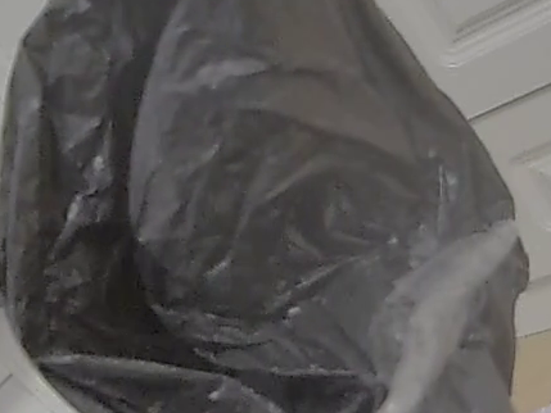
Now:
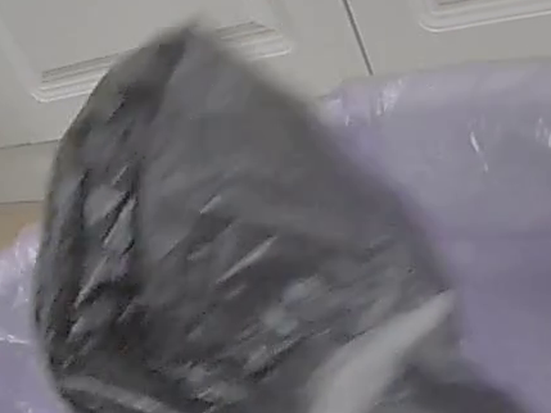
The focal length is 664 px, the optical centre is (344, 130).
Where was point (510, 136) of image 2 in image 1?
out of view
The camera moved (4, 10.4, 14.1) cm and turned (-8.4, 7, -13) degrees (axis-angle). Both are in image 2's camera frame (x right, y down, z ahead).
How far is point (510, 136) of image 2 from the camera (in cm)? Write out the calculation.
Match in image 1: out of view, so can't triangulate
Depth by eye ≈ 14.1 cm
